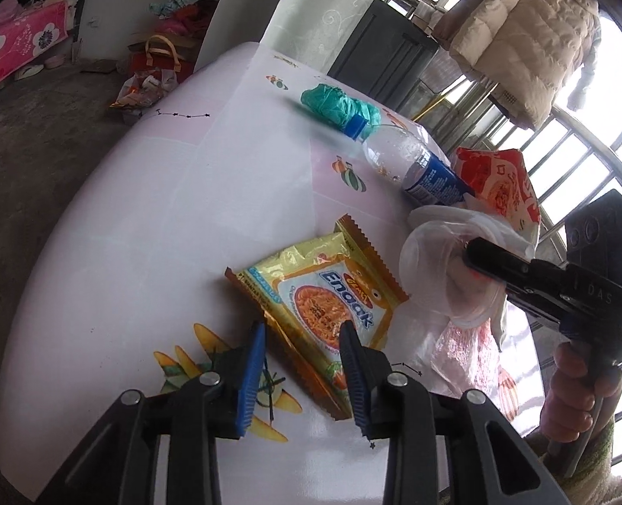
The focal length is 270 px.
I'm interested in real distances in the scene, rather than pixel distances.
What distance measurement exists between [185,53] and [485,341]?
4.053 ft

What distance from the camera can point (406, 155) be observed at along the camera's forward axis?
10.72 inches

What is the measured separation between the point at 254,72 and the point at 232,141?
221mm

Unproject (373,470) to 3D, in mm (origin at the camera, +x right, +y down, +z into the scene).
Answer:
(36, 117, 107)

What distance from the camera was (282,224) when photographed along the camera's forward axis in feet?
0.575

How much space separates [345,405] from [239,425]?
0.239ft

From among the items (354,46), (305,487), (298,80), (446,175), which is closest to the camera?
(305,487)

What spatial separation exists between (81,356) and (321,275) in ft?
0.437

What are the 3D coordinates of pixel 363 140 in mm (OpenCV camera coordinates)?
(63, -133, 296)

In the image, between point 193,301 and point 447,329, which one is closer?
point 193,301

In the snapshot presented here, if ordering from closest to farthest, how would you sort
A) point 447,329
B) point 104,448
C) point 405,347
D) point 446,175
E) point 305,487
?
point 104,448
point 305,487
point 405,347
point 447,329
point 446,175

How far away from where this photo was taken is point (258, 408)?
0.103 m

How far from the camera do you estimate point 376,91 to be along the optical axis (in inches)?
36.08

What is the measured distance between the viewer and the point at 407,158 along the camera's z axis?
10.78 inches

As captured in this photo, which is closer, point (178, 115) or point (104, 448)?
point (104, 448)

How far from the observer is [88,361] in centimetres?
7.6

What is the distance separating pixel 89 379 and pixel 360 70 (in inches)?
44.01

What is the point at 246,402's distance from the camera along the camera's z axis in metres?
0.070

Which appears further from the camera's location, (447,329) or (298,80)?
(298,80)

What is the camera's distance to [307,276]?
0.151 meters

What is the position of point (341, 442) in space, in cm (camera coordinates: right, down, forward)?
(1.7, 9.5, 11.0)

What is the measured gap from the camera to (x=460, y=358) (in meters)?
0.191

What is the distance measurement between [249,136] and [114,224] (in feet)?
0.474
